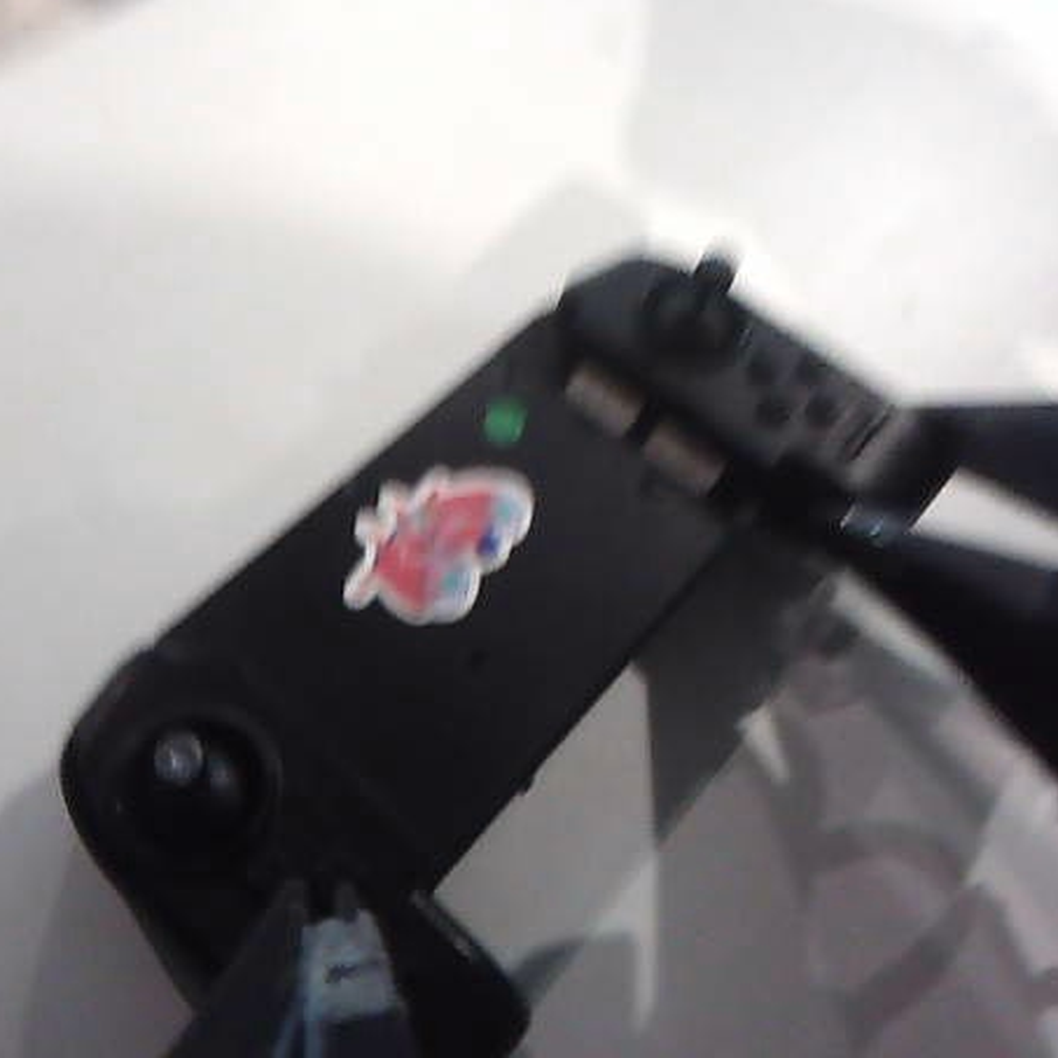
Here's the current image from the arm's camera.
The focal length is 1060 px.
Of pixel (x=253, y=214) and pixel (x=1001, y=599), pixel (x=1001, y=599) is higher.
